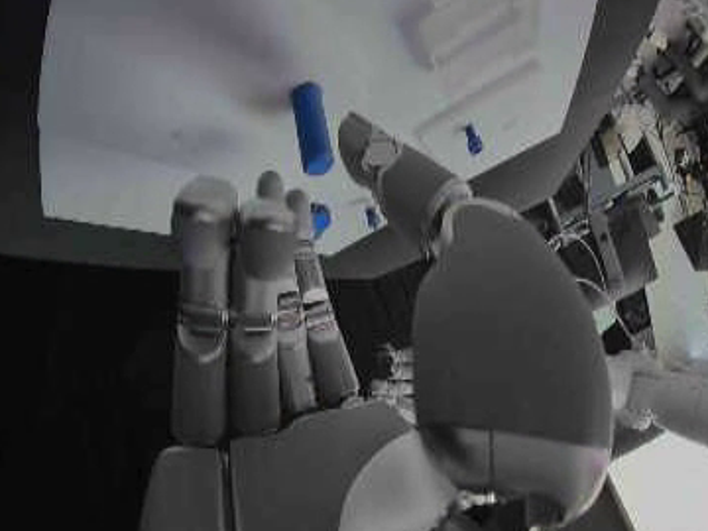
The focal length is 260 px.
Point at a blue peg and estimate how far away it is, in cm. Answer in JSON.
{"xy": [311, 126], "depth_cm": 13.1}
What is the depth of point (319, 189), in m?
0.247
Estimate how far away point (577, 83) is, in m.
0.198
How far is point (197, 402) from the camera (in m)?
0.069
